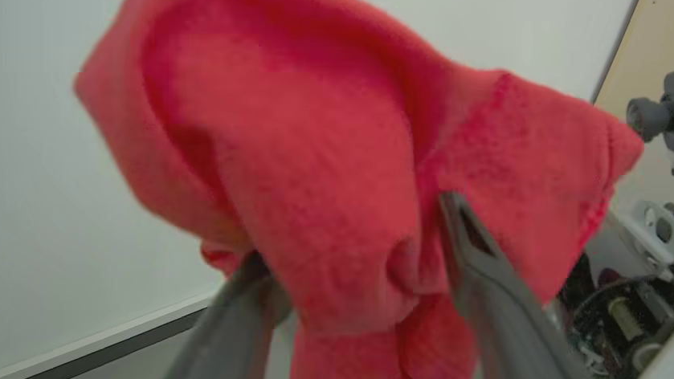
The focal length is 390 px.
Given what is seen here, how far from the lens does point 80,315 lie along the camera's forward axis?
61.6 cm

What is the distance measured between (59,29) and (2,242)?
0.28 m

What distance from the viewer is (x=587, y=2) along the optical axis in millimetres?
1144

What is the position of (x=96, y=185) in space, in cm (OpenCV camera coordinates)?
(-32.3, -0.6, 54.1)

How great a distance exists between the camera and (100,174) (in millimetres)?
536

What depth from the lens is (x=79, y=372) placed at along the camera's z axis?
2.162 ft

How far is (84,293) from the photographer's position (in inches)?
23.78

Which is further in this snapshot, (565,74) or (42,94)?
(565,74)

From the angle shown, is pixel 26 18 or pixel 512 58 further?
pixel 512 58

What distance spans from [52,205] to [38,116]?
12.0 cm

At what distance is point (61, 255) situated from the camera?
0.56m

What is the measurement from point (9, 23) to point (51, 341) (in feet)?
1.50

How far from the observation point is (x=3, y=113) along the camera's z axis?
44.2 centimetres

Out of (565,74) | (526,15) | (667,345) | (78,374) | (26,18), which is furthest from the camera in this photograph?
(565,74)

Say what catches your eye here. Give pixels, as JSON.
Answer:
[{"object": "cloth", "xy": [330, 148]}]

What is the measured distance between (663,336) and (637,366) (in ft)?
0.05

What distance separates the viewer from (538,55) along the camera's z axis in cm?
110.0

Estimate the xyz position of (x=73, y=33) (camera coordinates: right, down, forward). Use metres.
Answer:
(-0.299, -0.178, 0.445)
